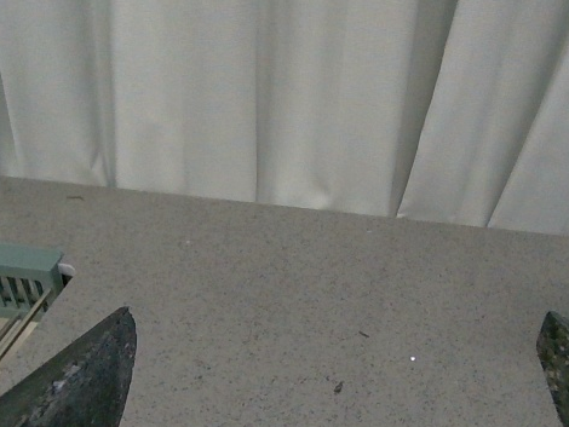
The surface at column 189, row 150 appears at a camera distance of 666 millimetres.
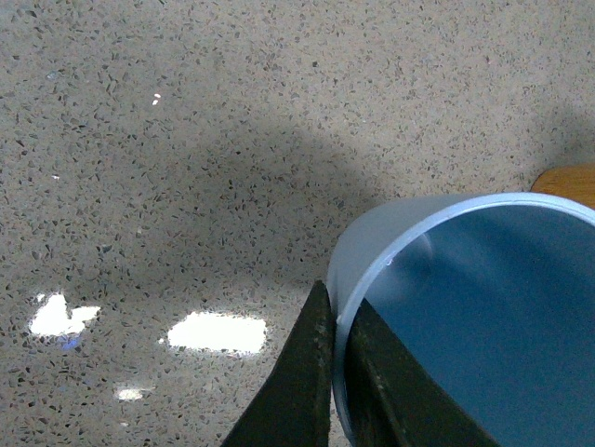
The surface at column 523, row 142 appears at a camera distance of 262 millimetres.
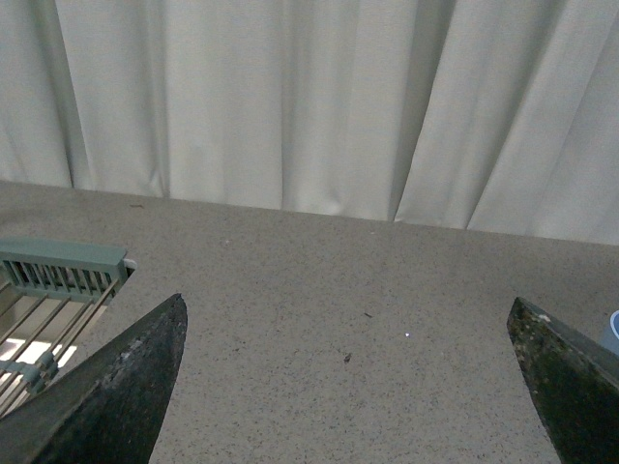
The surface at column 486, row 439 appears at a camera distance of 357 millimetres.
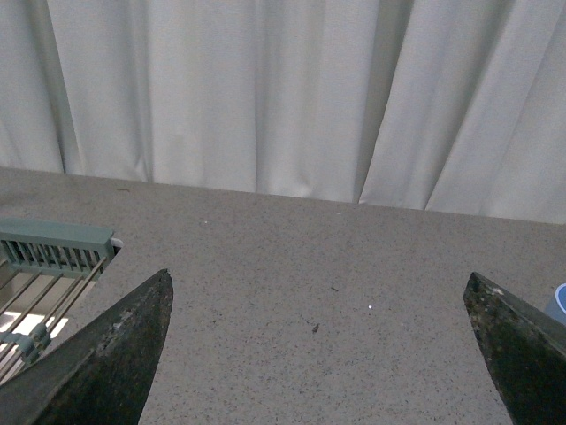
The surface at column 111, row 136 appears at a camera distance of 654 millimetres.
